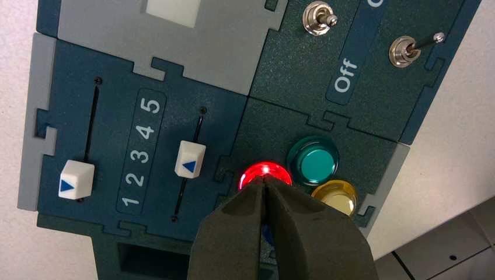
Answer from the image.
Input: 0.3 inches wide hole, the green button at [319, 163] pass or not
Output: No
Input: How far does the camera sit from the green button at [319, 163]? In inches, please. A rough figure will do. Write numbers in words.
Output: Six inches
